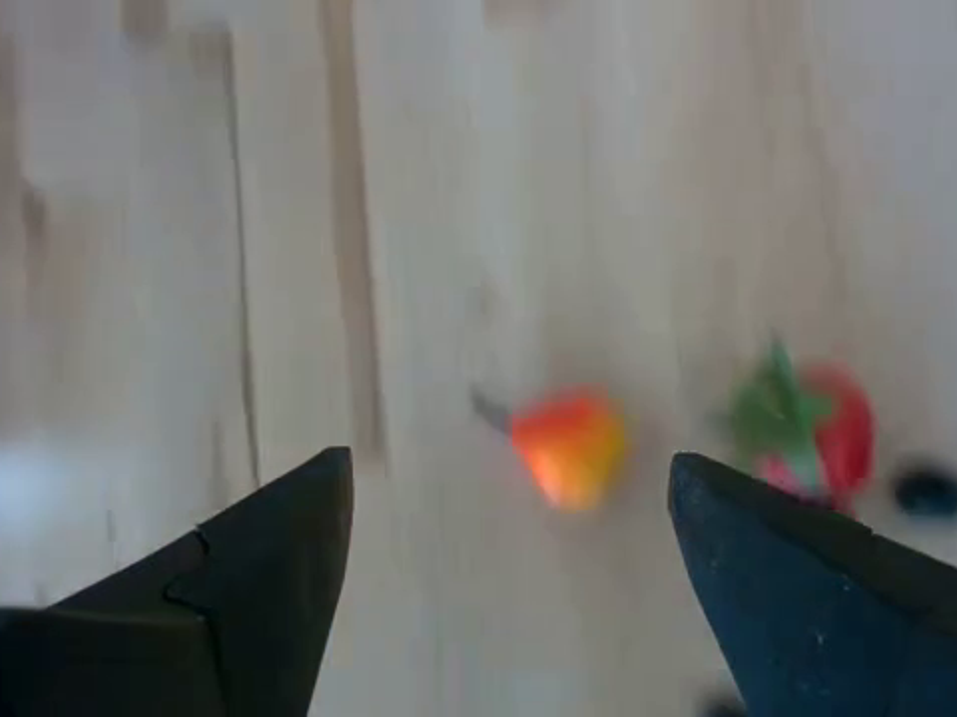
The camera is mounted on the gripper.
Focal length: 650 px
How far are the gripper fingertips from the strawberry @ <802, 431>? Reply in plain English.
Measured from the fingertips, the strawberry @ <802, 431> is 3.2 inches away.

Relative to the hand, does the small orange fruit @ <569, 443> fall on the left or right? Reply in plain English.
For alignment with the small orange fruit @ <569, 443>, the direction of travel is right.

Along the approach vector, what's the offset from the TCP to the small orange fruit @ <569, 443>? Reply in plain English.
The small orange fruit @ <569, 443> lies ahead of the gripper tips, along the gripper axis, by 2.0 inches.

